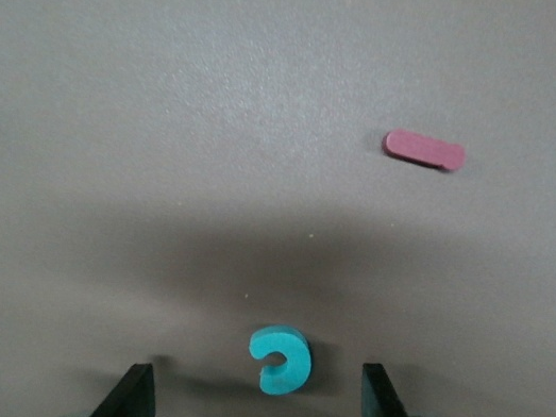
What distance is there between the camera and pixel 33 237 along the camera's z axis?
15.6 centimetres

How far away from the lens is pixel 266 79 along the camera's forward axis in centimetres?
14.9

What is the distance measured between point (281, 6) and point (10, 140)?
0.110m

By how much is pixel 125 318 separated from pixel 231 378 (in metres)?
0.047

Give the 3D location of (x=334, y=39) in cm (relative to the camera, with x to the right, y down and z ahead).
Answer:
(2.0, -6.0, 14.7)

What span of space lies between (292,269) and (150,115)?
77mm

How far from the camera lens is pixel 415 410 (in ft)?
0.525

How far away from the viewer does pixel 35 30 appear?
0.149m

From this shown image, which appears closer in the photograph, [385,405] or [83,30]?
[385,405]

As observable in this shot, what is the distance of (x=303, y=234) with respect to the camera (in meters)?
0.154

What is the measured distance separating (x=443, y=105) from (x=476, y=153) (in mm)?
21

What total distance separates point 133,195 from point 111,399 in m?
0.070

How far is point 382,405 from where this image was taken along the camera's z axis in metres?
0.119

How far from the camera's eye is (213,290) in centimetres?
15.6

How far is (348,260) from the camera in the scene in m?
0.155

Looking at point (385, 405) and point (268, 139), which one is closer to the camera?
point (385, 405)

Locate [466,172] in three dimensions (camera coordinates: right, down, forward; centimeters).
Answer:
(6.9, -1.3, 15.1)

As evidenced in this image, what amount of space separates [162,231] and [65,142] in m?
0.048

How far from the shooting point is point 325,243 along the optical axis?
15.4 centimetres

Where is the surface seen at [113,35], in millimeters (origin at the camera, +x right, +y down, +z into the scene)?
(-59, -62, 149)
